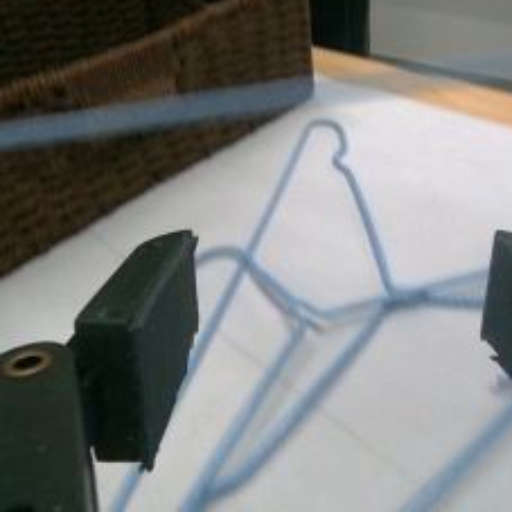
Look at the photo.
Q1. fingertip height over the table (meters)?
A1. 0.141

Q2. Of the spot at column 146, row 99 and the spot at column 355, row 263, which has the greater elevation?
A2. spot at column 146, row 99

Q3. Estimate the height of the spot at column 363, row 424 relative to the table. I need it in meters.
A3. 0.000

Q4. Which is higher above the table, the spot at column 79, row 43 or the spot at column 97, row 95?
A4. spot at column 97, row 95

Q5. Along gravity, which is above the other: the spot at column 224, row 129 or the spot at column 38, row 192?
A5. spot at column 38, row 192

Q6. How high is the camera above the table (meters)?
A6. 0.221

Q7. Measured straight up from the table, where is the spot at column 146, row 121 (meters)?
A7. 0.055

